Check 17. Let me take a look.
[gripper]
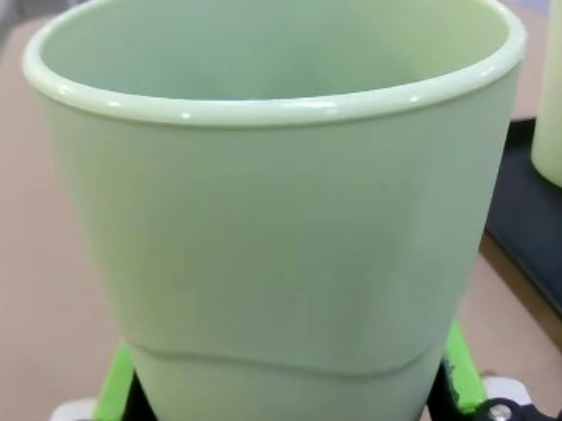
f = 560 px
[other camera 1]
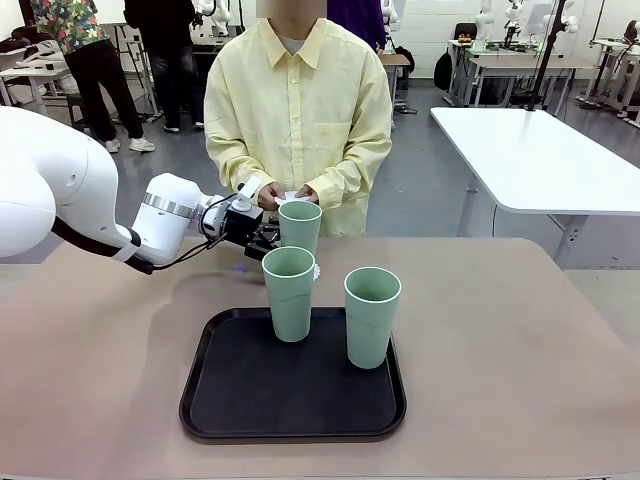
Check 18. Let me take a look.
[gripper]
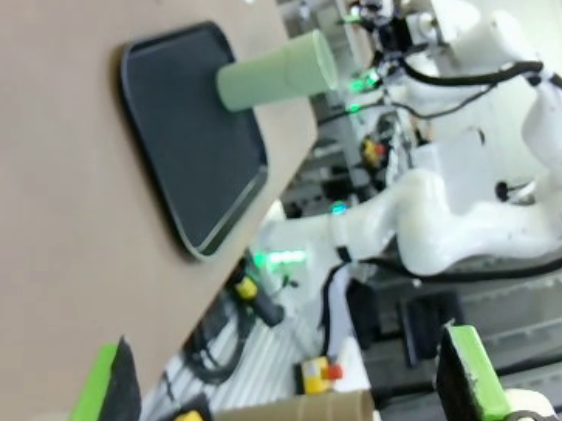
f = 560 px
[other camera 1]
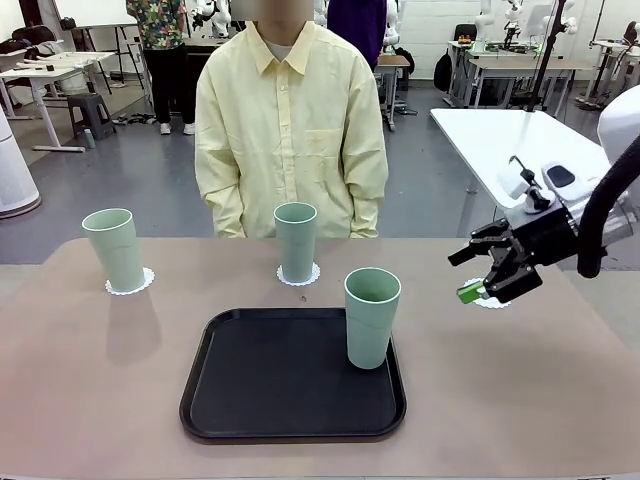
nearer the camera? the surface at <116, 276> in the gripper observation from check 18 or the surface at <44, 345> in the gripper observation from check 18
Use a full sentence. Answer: Of the surface at <116, 276> in the gripper observation from check 18 and the surface at <44, 345> in the gripper observation from check 18, the one in front from the camera's view is the surface at <44, 345> in the gripper observation from check 18.
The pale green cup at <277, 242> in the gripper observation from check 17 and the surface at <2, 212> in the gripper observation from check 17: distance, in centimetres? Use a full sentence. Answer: The distance separating the pale green cup at <277, 242> in the gripper observation from check 17 and the surface at <2, 212> in the gripper observation from check 17 is roughly 29.2 cm.
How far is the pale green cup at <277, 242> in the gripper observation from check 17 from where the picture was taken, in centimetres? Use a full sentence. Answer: From the lens, the pale green cup at <277, 242> in the gripper observation from check 17 is about 6.7 cm away.
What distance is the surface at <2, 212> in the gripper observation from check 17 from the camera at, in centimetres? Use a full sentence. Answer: The estimated depth of the surface at <2, 212> in the gripper observation from check 17 from the camera is 30.8 cm.
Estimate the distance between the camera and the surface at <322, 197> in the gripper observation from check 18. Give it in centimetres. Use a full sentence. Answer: The distance between the lens and the surface at <322, 197> in the gripper observation from check 18 is 301.9 cm.
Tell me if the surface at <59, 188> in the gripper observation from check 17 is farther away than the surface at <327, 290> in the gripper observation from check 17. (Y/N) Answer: Y
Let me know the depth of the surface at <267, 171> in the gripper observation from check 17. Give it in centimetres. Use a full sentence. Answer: From the lens, the surface at <267, 171> in the gripper observation from check 17 is about 6.1 cm away.
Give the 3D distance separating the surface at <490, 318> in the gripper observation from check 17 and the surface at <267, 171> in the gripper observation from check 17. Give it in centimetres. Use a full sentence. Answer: distance from the surface at <490, 318> in the gripper observation from check 17 to the surface at <267, 171> in the gripper observation from check 17 is roughly 21.6 cm
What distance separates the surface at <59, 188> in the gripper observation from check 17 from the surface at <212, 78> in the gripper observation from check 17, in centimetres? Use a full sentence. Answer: Between the surface at <59, 188> in the gripper observation from check 17 and the surface at <212, 78> in the gripper observation from check 17, the distance is 23.7 cm.
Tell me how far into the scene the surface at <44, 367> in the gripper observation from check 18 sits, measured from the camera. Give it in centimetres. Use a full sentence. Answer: The depth at the surface at <44, 367> in the gripper observation from check 18 is 39.1 cm.
